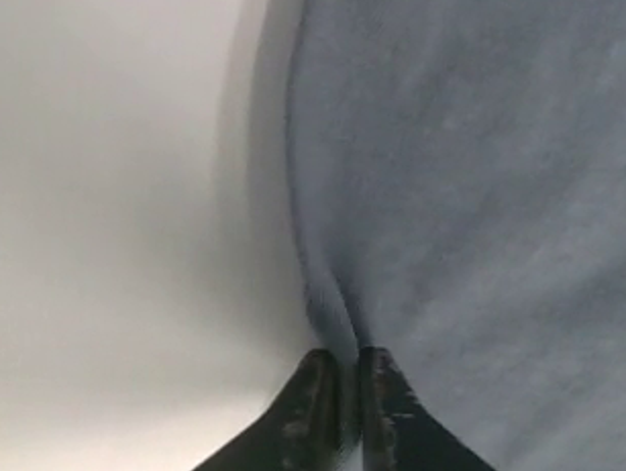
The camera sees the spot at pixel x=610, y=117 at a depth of 14.7 centimeters.
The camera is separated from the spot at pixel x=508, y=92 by 14.0 centimeters.
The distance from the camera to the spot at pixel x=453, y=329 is 15.4 centimeters.
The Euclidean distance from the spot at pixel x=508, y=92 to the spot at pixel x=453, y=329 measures 4.6 centimeters.
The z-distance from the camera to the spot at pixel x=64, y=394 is 13.7 centimeters.
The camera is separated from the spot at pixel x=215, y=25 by 12.3 centimeters.
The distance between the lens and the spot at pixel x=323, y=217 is 13.9 centimeters.
